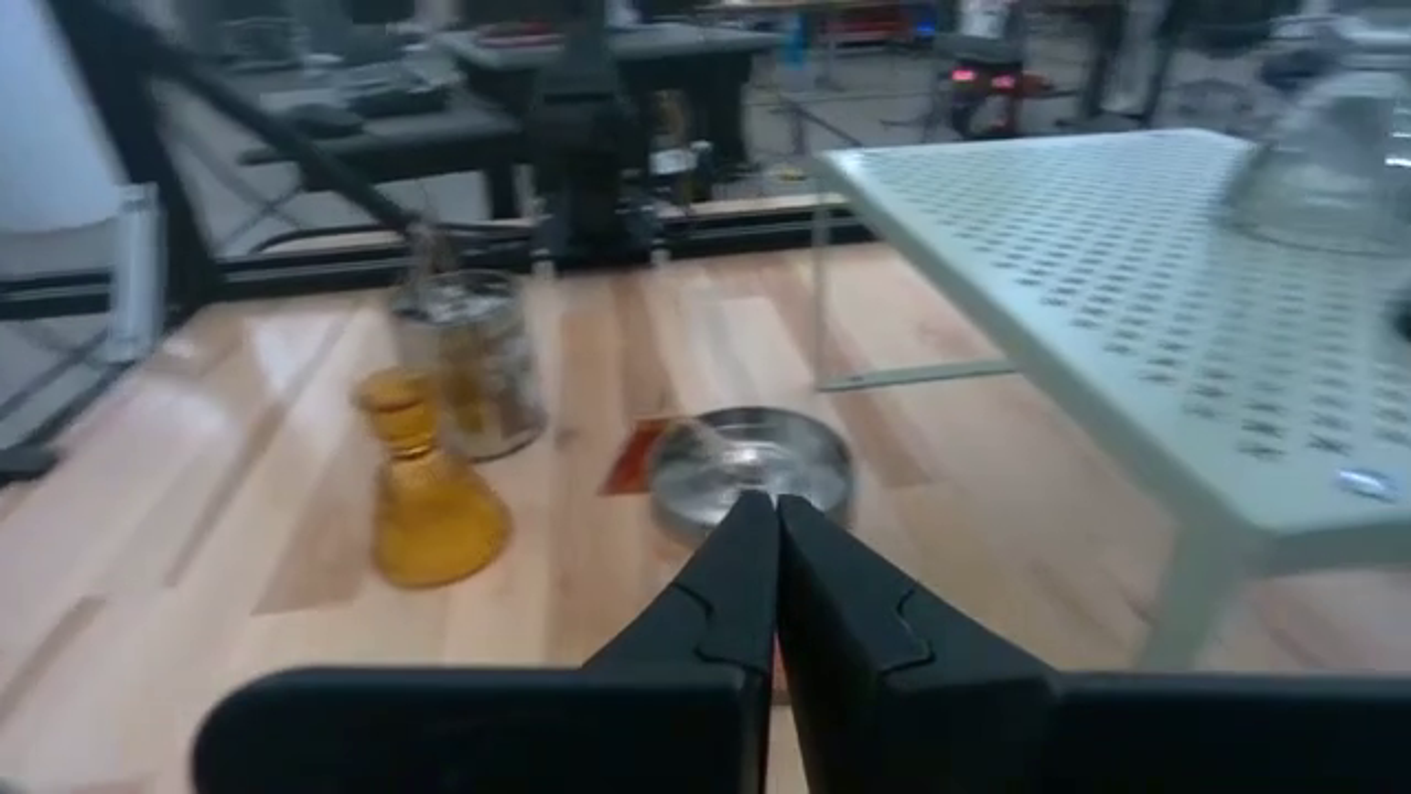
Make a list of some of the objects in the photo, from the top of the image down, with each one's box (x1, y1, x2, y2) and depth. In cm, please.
1. clear glass container: [1221, 7, 1411, 256]; 24.5 cm
2. white perforated metal rack: [818, 130, 1411, 668]; 17.0 cm
3. metal can: [390, 269, 547, 461]; 37.9 cm
4. amber glass flask: [355, 368, 511, 587]; 33.4 cm
5. metal bowl: [648, 406, 855, 543]; 25.1 cm

